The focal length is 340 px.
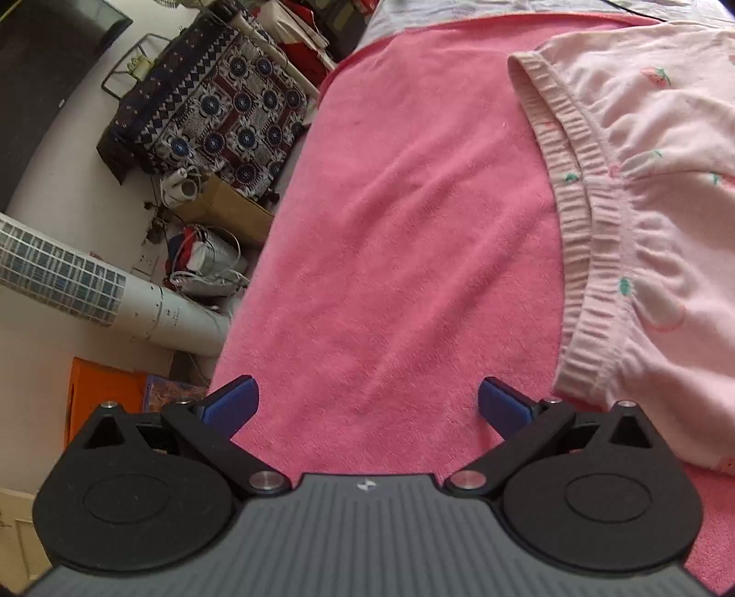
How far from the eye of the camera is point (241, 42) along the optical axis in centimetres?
100.7

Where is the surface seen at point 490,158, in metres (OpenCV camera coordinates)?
(0.088, -0.103, 0.227)

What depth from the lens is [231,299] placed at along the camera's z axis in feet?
3.99

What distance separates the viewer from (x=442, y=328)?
20.0 centimetres

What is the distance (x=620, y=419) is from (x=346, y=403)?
165 millimetres

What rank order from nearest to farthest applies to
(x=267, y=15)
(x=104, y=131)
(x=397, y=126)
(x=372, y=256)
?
(x=372, y=256)
(x=397, y=126)
(x=104, y=131)
(x=267, y=15)

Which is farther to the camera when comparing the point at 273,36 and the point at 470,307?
the point at 273,36

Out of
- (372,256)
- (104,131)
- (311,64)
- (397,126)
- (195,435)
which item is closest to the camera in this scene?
(195,435)

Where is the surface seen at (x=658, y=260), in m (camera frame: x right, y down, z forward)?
(0.157, -0.021, 0.139)

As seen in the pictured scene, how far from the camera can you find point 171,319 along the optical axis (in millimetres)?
973

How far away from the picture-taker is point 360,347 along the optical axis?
219 mm

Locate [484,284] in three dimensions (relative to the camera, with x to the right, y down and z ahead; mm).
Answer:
(67, -8, 197)

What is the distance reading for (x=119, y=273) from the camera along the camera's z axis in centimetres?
83.5

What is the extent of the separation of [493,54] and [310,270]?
0.28m

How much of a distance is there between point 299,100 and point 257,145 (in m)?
0.33

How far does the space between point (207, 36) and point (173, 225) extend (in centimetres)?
74.9

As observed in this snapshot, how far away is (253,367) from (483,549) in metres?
0.24

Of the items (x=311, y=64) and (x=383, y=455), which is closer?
(x=383, y=455)

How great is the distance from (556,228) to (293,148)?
1.39 m

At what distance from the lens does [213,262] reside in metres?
1.08

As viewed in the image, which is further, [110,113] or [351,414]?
[110,113]

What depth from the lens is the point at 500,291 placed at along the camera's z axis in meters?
0.19

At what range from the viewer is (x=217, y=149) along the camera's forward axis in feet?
3.52
